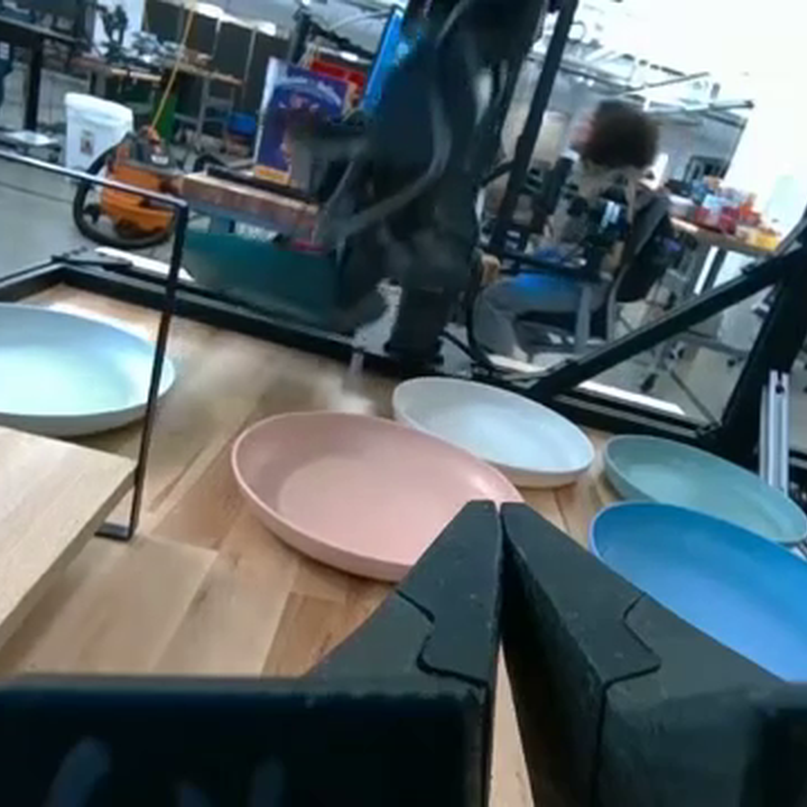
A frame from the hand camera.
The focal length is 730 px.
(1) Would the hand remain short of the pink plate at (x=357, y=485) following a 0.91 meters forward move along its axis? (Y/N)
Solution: N
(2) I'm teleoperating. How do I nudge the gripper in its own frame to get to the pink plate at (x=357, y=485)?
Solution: left by 2.8 inches; down by 6.9 inches; forward by 15.0 inches
